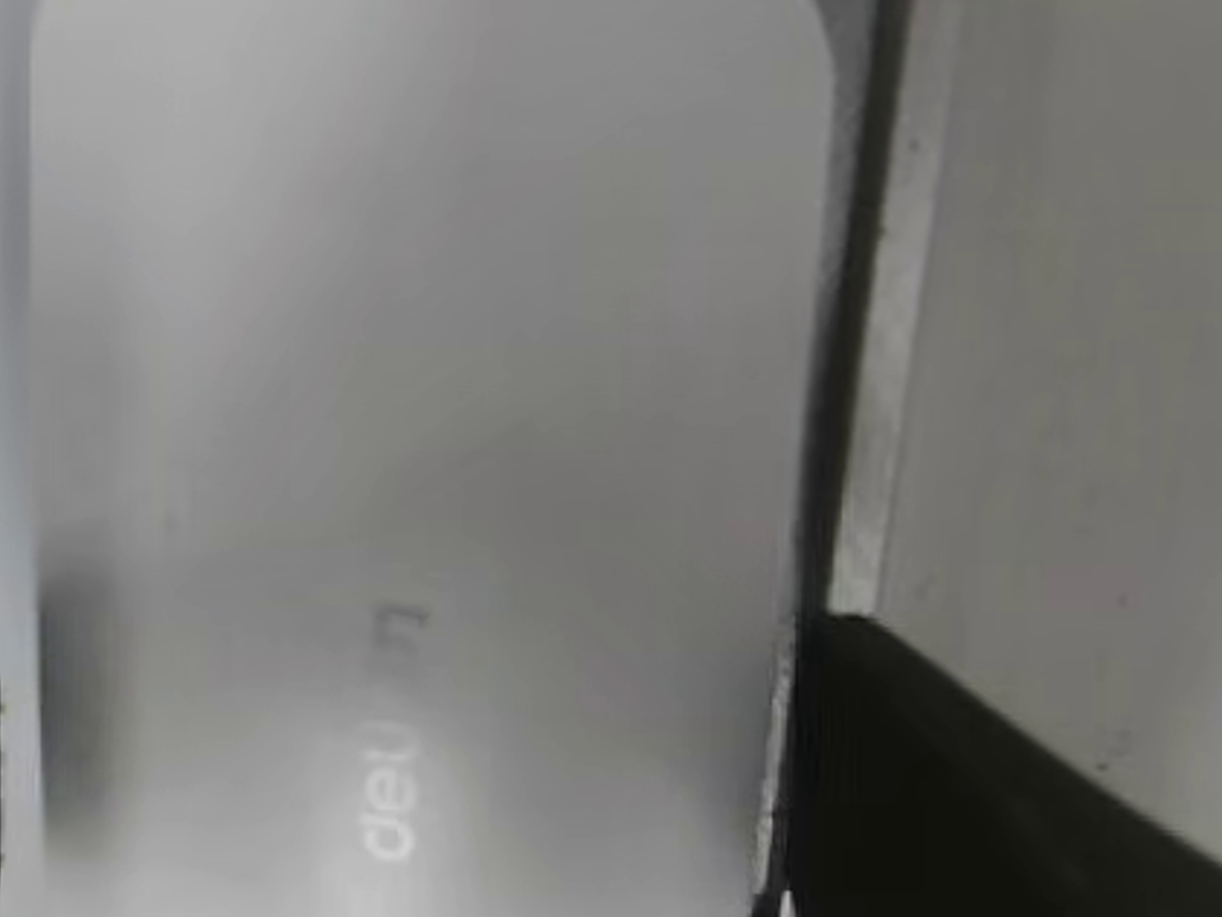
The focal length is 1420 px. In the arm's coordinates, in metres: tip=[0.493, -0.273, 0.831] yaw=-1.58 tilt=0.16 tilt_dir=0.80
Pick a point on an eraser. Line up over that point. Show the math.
Eraser: at (425, 529)
Where the gripper would land: (391, 700)
Error right in the image ≈ 0.003 m
Error up in the image ≈ 0.015 m
Image right, in the arm's axes = (cos(yaw), sin(yaw)) = (cos(-1.58), sin(-1.58)) = (-0.009, -1.000)
Image up, in the arm's axes = (-sin(yaw), cos(yaw)) = (1.000, -0.009)
Move = error right · image right + error up · image up = 0.003 · (-0.009, -1.000) + 0.015 · (1.000, -0.009) = (0.015, -0.003) m
Goal = tip + move = (0.493, -0.273) + (0.015, -0.003) = (0.508, -0.276) m
Length of the move = √(0.015² + (-0.003)²) = 0.015 m
Lined up to begin with (within 0.02 m)? 0.015 < 0.02, so yes
